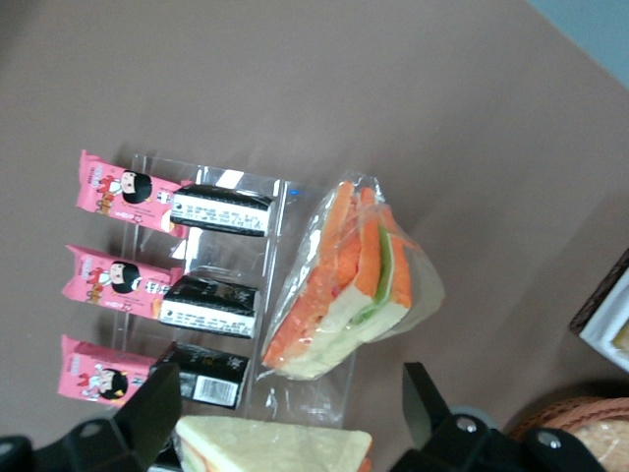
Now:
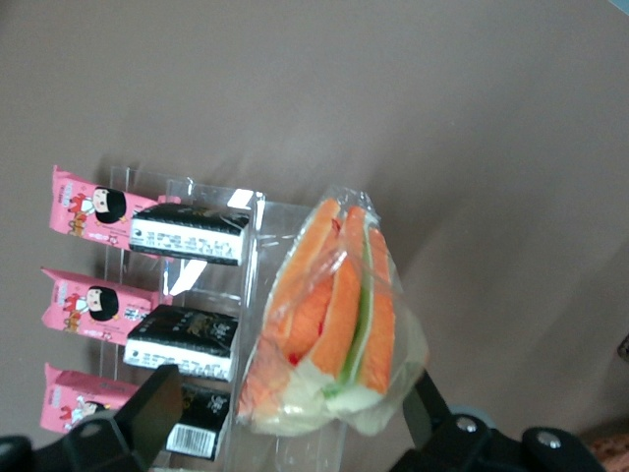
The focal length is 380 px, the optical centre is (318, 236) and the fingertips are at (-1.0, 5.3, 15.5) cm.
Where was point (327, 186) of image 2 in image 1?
[341, 173]
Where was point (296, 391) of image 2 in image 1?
[334, 318]
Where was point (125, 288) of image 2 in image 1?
[143, 265]
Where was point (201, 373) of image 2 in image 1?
[228, 330]
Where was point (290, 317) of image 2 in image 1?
[335, 257]
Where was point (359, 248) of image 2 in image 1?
[374, 217]
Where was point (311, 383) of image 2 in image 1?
[349, 307]
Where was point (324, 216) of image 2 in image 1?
[344, 194]
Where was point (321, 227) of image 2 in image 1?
[343, 201]
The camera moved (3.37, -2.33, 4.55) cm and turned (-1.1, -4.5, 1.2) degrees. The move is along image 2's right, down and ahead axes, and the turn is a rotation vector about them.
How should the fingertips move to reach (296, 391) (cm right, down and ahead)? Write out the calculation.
Match in image 1: (334, 318)
Lens distortion: small
Corrected for the turn = (334, 318) rotated by (1.1, 4.5, -1.2) degrees = (366, 310)
Shift in y = 310 - 391 = -81 px
Pixels from centre = 310 - 236 = 74 px
Depth = (focal length * move down - pixels from centre * move ahead) / shift = (380 * (-2.33) - 74 * 4.55) / (-81) = (-885.4 - 336.7) / (-81) = -1222.1 / (-81) = 15.1 cm
Right of the camera = (x - centre x) * depth / focal length = (296 - 318) * 15.1 / 380 = -0.9 cm
Down from the camera = (y - centre y) * depth / focal length = (391 - 236) * 15.1 / 380 = 6.2 cm
From the fingertips = (right, down, depth) - fingertips = (-0.9, 6.2, 15.1) - (-1.0, 5.3, 15.5) = (0.1, 0.9, -0.4) cm
Between the fingers? yes
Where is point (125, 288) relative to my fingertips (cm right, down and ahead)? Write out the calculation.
Match in image 1: (143, 265)
Lens distortion: small
Corrected for the turn = (143, 265) rotated by (1.1, 4.5, -1.2) degrees = (179, 260)
Shift in x = 179 - 125 = 54 px
Pixels from centre = 179 - 318 = -139 px
Depth = (focal length * move right - pixels from centre * move ahead) / shift = (380 * 3.37 - (-139) * 4.55) / 54 = (1280.6 - (-632.45)) / 54 = 1913.05 / 54 = 35.4 cm
Right of the camera: about -18.2 cm
Down from the camera: about 4.9 cm
From the fingertips = (right, down, depth) - fingertips = (-18.2, 4.9, 35.4) - (-1.0, 5.3, 15.5) = (-17.2, -0.4, 19.9) cm
Between the fingers? no
